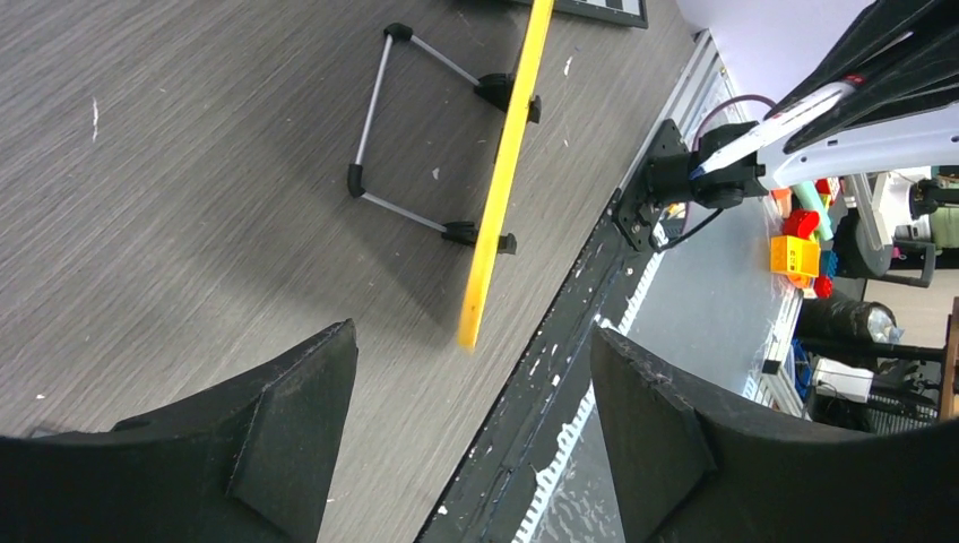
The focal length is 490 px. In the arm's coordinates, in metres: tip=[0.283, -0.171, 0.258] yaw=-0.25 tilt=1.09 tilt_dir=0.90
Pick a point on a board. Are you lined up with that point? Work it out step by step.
Board: at (534, 44)
Spot straight below the gripper: (259, 318)
Offset right in the picture ~ 0.035 m
Offset up in the picture ~ 0.106 m
Picture right, in the arm's axes = (cos(yaw), sin(yaw)) = (cos(-0.25), sin(-0.25)) = (0.969, -0.247)
Picture up, in the arm's axes = (-sin(yaw), cos(yaw)) = (0.247, 0.969)
Move = offset right * picture right + offset up * picture up = 0.035 * (0.969, -0.247) + 0.106 * (0.247, 0.969) = (0.060, 0.094) m
Target = tip + move = (0.283, -0.171) + (0.060, 0.094) = (0.343, -0.077) m
Length of the move = sqrt(0.060**2 + 0.094**2) = 0.112 m
Lined up (within 0.02 m)? 0.112 >= 0.02, so no
